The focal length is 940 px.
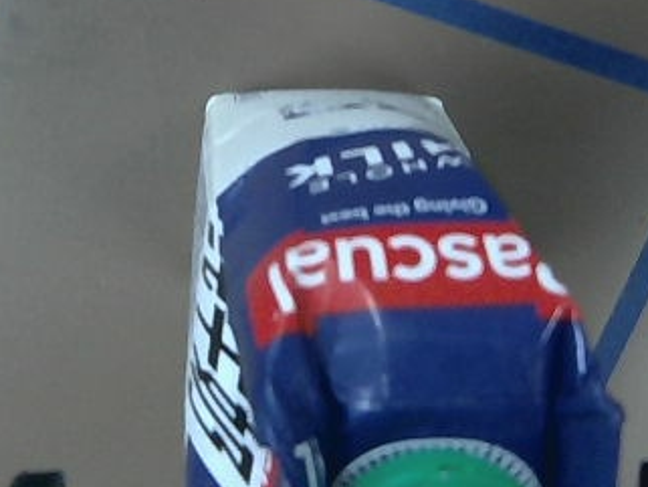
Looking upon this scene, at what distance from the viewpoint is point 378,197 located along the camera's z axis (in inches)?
6.02

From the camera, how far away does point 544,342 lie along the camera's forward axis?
0.136m

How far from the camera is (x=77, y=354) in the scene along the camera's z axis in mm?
321

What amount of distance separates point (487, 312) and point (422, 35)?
0.170 m

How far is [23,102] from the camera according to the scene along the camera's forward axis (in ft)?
0.945

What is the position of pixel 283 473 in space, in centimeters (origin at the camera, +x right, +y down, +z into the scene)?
(-0.6, 3.1, 13.0)

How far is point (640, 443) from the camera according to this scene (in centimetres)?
34.9

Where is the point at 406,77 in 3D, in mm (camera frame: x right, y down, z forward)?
(26, -52, 295)

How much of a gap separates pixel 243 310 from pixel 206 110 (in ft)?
0.519

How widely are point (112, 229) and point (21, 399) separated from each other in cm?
7.1

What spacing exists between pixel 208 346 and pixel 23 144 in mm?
129

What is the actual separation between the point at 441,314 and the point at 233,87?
0.566ft

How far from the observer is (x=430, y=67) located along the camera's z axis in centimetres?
29.3

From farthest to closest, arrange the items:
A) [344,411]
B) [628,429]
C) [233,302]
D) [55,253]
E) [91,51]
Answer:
[628,429] > [55,253] > [91,51] > [233,302] > [344,411]

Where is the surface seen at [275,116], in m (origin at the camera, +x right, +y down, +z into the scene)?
(-0.012, -0.031, 0.229)

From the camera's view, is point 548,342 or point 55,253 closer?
point 548,342

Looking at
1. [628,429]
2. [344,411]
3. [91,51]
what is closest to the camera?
[344,411]

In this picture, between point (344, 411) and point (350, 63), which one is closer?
point (344, 411)

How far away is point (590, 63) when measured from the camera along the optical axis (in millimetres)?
297

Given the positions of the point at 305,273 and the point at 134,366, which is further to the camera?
the point at 134,366

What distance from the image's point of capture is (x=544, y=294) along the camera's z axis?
13.9cm

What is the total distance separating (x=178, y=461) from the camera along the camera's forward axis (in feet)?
1.113

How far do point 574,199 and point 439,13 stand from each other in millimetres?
77
